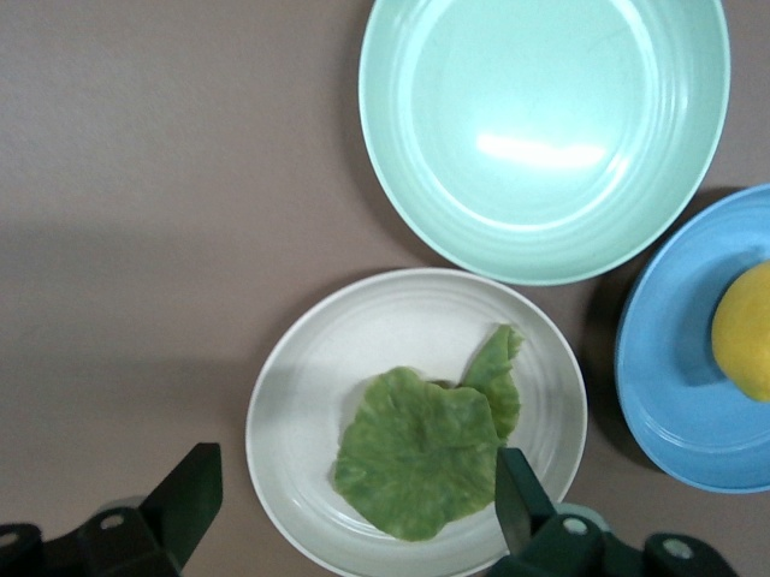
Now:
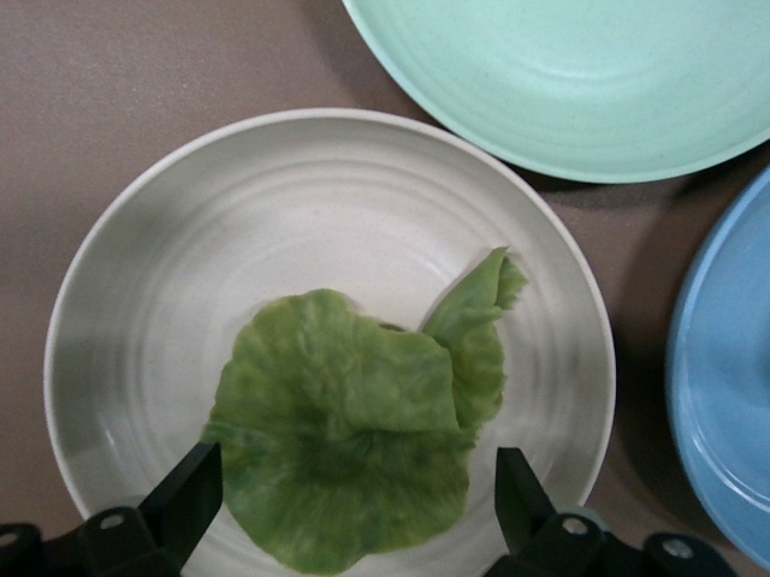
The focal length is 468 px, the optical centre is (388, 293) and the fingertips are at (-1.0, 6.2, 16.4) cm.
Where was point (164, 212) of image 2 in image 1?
[297, 340]
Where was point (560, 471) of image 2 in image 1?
[559, 452]
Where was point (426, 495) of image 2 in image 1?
[481, 479]
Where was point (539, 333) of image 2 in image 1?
[535, 368]
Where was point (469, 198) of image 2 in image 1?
[482, 299]
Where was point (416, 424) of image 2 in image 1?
[472, 441]
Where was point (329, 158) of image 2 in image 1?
[392, 290]
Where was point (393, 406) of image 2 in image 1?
[457, 433]
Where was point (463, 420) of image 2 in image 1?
[500, 433]
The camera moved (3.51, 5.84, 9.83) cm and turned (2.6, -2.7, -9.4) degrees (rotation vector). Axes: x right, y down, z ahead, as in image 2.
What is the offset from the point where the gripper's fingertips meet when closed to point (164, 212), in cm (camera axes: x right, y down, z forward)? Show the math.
Match in image 1: (297, 340)
Lens distortion: small
With the camera's turn undone = (297, 340) rotated by (-2.6, 2.7, 9.4) degrees = (311, 347)
Shift in x = 311 - 164 = 147 px
Pixels from centre = 311 - 388 = -77 px
Depth = (focal length * move right - pixels from centre * move ahead) / shift = (468 * 3.51 - (-77) * 9.83) / 147 = (1642.68 - (-756.91)) / 147 = 2399.59 / 147 = 16.3 cm
Right of the camera = (x - centre x) * depth / focal length = (164 - 388) * 16.3 / 468 = -7.8 cm
Down from the camera = (y - centre y) * depth / focal length = (212 - 293) * 16.3 / 468 = -2.8 cm
Offset = (right, down, depth) - fingertips = (-7.8, -2.8, 16.3) - (-1.0, 6.2, 16.4) = (-6.8, -9.0, -0.1) cm
Is that point where the fingertips would close? no
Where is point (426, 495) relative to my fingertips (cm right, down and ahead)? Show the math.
Match in image 1: (481, 479)
Lens distortion: small
With the camera's turn undone = (481, 479) rotated by (-2.6, 2.7, 9.4) degrees = (472, 521)
Shift in x = 472 - 426 = 46 px
Pixels from centre = 472 - 388 = 84 px
Depth = (focal length * move right - pixels from centre * move ahead) / shift = (468 * 3.51 - 84 * 9.83) / 46 = (1642.68 - 825.72) / 46 = 816.96 / 46 = 17.8 cm
Right of the camera = (x - centre x) * depth / focal length = (426 - 388) * 17.8 / 468 = 1.4 cm
Down from the camera = (y - centre y) * depth / focal length = (495 - 293) * 17.8 / 468 = 7.7 cm
Offset = (right, down, depth) - fingertips = (1.4, 7.7, 17.8) - (-1.0, 6.2, 16.4) = (2.4, 1.5, 1.4) cm
Is that point where the fingertips would close? maybe
